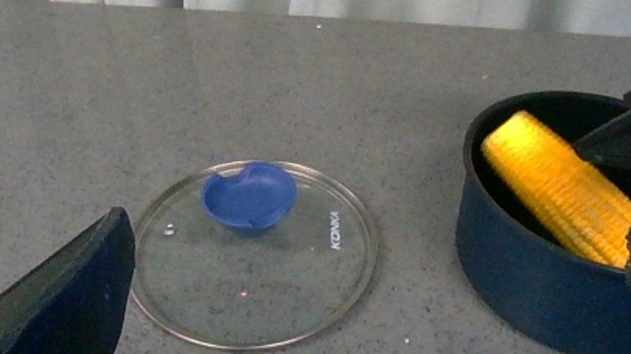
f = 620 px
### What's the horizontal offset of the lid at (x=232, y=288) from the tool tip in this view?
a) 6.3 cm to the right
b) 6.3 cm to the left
b) 6.3 cm to the left

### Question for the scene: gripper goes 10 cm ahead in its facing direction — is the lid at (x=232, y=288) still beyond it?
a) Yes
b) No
a) Yes

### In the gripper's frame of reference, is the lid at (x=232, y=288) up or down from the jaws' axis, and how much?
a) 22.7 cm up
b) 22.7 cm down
b) 22.7 cm down

